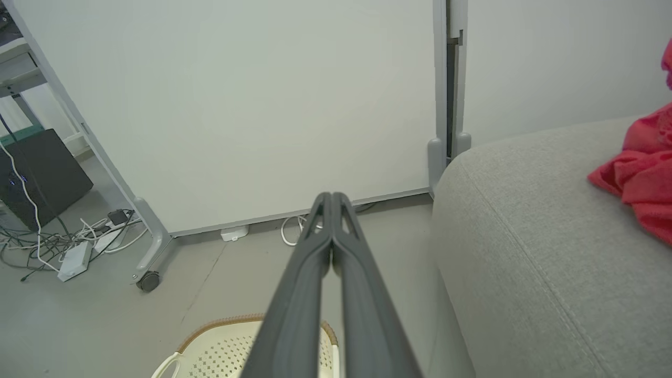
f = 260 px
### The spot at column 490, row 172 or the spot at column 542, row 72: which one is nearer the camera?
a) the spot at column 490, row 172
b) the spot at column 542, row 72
a

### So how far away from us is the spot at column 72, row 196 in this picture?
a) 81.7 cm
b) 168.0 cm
b

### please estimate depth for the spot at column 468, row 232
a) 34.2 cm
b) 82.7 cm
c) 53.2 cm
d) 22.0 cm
a

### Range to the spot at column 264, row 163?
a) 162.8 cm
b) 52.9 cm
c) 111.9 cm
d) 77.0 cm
d

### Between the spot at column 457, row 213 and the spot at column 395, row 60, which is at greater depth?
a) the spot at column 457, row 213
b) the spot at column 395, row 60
b

